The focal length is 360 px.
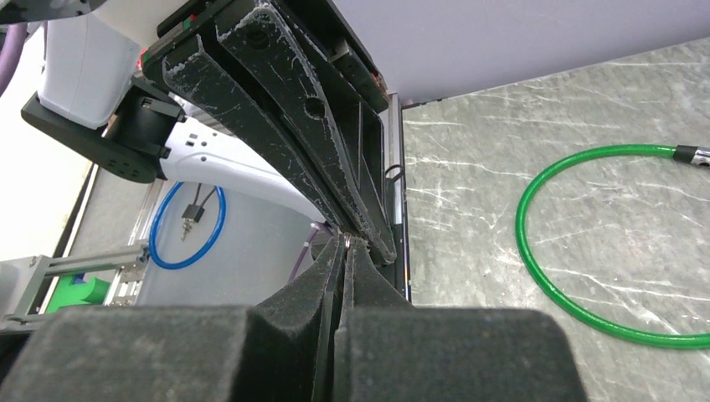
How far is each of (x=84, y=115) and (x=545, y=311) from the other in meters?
0.530

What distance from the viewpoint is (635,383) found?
36.8 cm

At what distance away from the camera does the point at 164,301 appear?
637 millimetres

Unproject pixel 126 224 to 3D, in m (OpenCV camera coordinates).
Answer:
(-1.361, 0.148, 2.090)

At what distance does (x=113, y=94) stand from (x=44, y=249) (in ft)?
7.873

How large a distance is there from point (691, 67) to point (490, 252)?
40.4 cm

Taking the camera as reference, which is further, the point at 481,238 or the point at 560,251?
the point at 481,238

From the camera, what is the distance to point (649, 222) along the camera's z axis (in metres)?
0.439

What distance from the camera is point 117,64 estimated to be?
28.3cm

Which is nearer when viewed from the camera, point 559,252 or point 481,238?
point 559,252

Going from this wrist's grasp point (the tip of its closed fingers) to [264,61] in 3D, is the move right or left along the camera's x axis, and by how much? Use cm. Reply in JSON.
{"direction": "left", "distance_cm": 2.9}

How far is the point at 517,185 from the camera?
1.713 feet

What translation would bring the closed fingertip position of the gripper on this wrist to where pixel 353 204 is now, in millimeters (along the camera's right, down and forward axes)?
(2, -16, 13)

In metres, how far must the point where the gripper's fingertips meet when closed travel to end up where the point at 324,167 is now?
0.035

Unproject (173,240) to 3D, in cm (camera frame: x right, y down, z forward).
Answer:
(-36.5, 8.0, 70.2)

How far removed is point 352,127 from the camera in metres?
0.176

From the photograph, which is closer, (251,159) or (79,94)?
(79,94)

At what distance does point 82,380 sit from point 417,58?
0.654 metres

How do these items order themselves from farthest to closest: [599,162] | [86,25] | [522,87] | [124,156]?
[522,87]
[599,162]
[124,156]
[86,25]

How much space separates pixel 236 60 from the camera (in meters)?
0.135

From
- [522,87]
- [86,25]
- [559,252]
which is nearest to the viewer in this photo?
[86,25]

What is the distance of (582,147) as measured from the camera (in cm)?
51.6

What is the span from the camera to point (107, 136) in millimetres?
365

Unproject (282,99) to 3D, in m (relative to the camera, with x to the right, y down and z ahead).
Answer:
(-0.031, -0.039, 0.142)

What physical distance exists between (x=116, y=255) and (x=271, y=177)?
19.79 inches

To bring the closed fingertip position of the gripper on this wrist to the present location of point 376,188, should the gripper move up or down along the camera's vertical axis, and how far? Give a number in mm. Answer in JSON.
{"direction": "up", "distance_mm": 24}

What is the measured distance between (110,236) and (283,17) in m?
2.439
